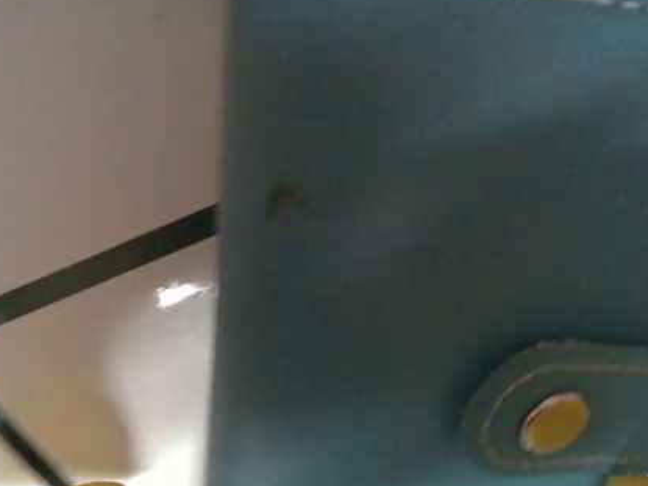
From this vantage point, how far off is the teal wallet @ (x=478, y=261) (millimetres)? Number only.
71
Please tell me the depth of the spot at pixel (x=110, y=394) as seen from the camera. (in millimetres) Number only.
92
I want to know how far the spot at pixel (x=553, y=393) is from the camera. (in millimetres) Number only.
79
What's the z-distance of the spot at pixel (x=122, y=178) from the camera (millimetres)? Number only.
78
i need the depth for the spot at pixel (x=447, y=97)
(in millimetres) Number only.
63
